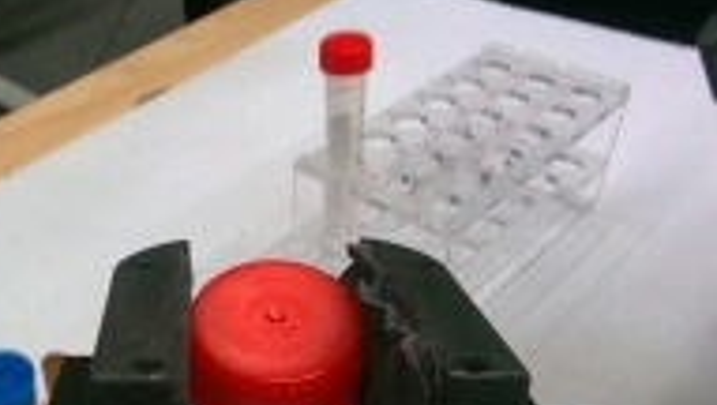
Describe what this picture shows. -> A dark gripper holds a red-capped item above a white surface, with another red-capped tube standing in a clear plastic rack beyond it.
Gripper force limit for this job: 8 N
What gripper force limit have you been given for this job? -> 8 N
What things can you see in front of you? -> I can see red-capped tubes, a clear rack with round holes, part of something blue, and dark gripper jaws on a white surface.
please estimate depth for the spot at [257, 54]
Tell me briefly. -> Around 614 mm.
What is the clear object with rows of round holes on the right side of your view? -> A clear plastic tube rack
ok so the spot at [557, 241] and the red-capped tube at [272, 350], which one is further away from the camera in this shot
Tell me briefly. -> The spot at [557, 241] lies farther out.
